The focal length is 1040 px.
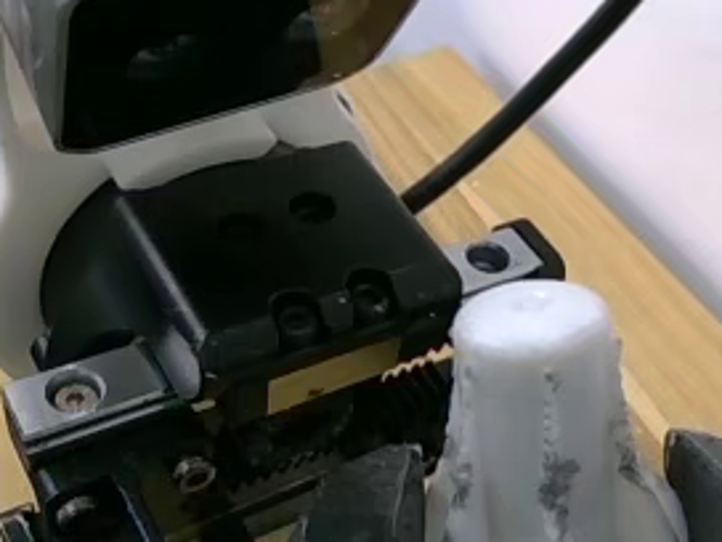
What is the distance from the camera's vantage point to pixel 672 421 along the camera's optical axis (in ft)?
1.198

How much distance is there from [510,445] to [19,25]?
5.7cm

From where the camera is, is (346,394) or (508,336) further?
(346,394)

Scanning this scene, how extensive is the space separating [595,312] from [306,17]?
0.138ft

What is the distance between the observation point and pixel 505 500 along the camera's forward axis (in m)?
0.084

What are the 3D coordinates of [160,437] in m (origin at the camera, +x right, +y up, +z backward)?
(-0.024, -0.021, -0.128)

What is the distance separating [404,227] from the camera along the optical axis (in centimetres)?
13.6

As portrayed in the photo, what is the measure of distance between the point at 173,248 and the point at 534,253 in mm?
52

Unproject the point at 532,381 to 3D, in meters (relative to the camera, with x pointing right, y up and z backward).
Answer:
(0.014, -0.009, -0.082)

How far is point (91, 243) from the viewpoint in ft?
0.457

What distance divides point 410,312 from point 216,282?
2.4cm

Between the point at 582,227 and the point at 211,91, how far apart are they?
0.367m

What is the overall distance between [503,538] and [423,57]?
54.9 cm

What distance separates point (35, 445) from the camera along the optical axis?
123 mm

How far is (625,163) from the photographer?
45.3 cm

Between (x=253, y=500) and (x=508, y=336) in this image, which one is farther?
(x=253, y=500)

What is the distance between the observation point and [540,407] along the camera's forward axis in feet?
0.269

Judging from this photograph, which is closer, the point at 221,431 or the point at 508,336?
the point at 508,336

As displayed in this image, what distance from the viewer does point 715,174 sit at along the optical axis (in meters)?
0.381

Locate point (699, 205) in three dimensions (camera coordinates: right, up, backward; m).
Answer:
(0.134, 0.025, -0.402)

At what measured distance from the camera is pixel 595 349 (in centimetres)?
8.2
